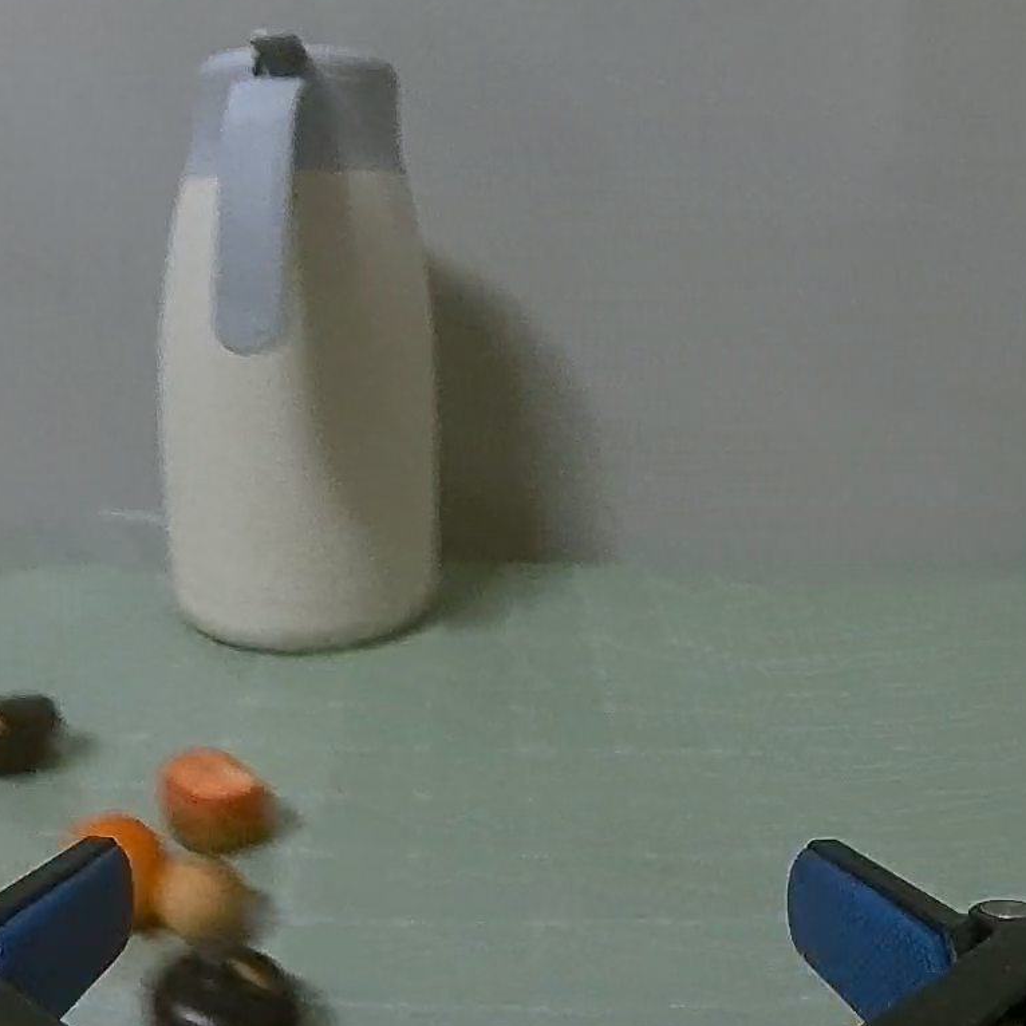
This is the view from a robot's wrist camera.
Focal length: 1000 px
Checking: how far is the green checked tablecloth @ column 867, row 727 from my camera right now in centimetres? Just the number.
39
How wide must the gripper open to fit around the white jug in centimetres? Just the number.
12
